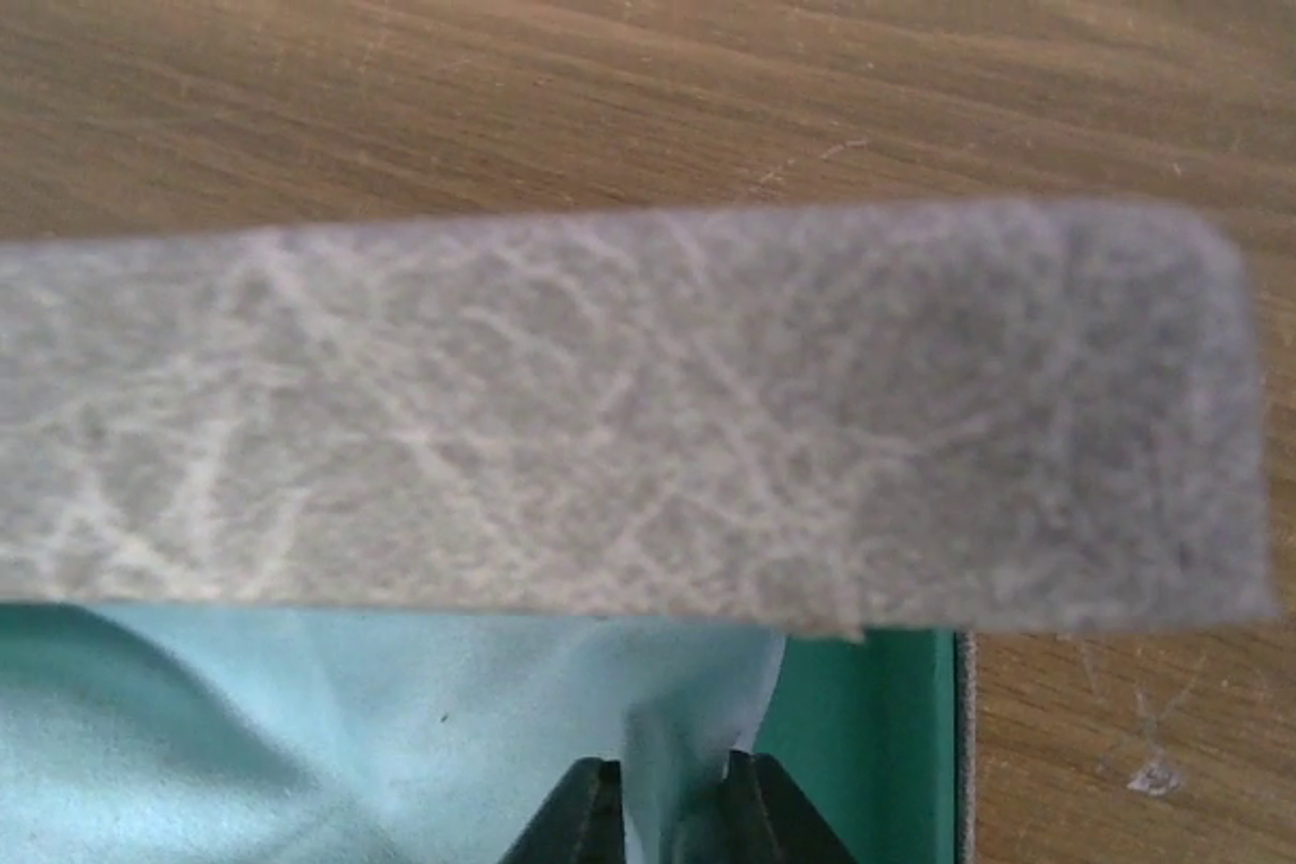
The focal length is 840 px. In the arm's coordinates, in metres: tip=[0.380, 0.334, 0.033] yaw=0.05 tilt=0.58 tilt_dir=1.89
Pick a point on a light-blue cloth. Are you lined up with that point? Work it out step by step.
Light-blue cloth: at (247, 807)
Where the gripper would land: (682, 792)
Gap right in the picture ≈ -0.061 m
Gap up in the picture ≈ -0.005 m
Picture right, in the arm's axes = (cos(yaw), sin(yaw)) = (cos(0.05), sin(0.05)) = (0.999, 0.050)
Picture up, in the arm's axes = (-sin(yaw), cos(yaw)) = (-0.050, 0.999)
Move = gap right · picture right + gap up · picture up = -0.061 · (0.999, 0.050) + (-0.005) · (-0.050, 0.999) = (-0.061, -0.008) m
Target = tip + move = (0.380, 0.334) + (-0.061, -0.008) = (0.319, 0.326) m
Distance to move = √((-0.061)² + (-0.008)²) = 0.062 m
Lined up (within 0.02 m)? 0.062 ≥ 0.02, so no
